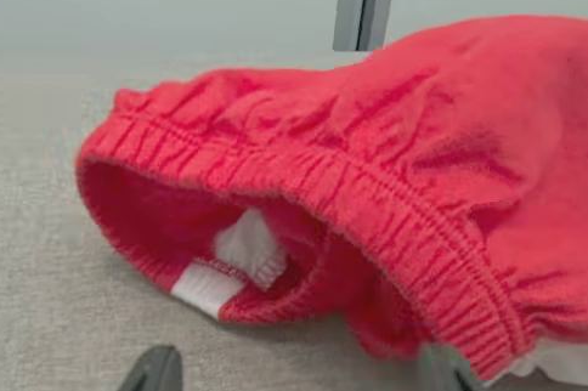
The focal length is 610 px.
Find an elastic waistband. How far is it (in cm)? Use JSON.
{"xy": [389, 221], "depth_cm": 12.8}
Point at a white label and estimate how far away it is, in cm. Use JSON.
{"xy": [255, 247], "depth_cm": 18.4}
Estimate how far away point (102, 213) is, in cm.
17.9
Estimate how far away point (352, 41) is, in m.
0.671
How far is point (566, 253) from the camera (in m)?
0.140
